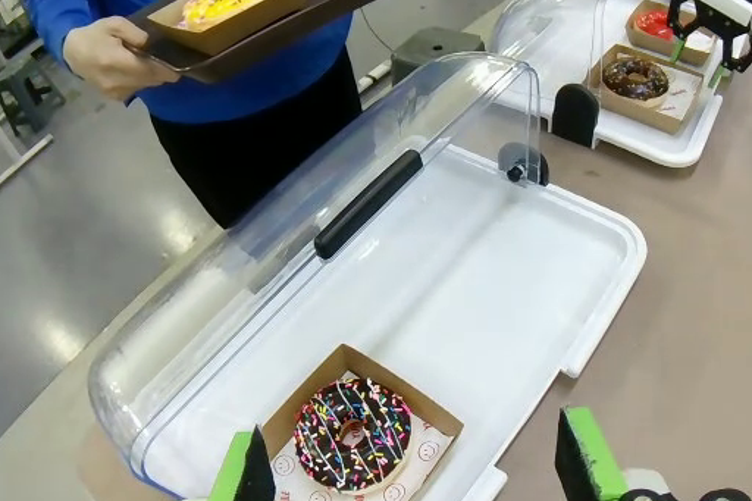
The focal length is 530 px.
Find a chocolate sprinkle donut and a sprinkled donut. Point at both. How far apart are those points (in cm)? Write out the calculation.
Chocolate sprinkle donut: pixel (636, 78), depth ≈ 62.0 cm
Sprinkled donut: pixel (345, 460), depth ≈ 38.1 cm
Gap across the image ≈ 53.2 cm
Depth gap = 62.0 - 38.1 = 23.9 cm
Distance = sqrt(gap across the image^2 + depth gap^2) = sqrt(53.2^2 + 23.9^2) = 58.3 cm
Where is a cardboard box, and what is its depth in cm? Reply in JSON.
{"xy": [345, 357], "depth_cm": 44.6}
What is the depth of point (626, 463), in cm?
38.2
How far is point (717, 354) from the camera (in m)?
0.421
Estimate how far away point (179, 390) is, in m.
0.277
